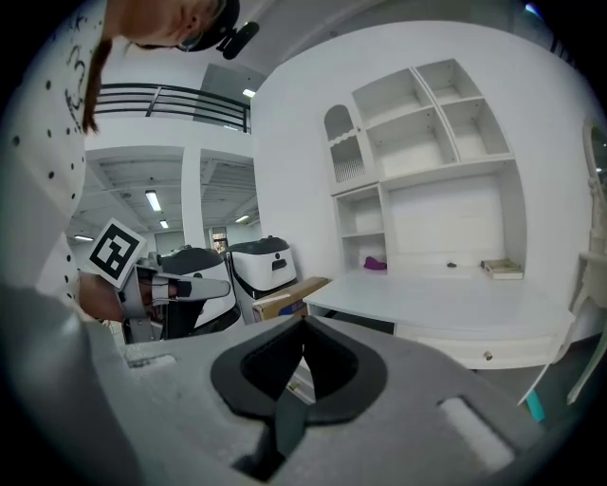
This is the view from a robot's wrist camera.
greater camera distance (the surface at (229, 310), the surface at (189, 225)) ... The surface at (189, 225).
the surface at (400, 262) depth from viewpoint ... 80.4 centimetres.
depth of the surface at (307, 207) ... 129.4 centimetres.
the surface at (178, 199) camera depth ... 265.8 centimetres.
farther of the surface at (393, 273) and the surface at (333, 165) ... The surface at (333, 165).
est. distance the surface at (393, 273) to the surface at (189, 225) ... 187.3 centimetres.
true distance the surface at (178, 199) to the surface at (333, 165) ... 371.5 centimetres.
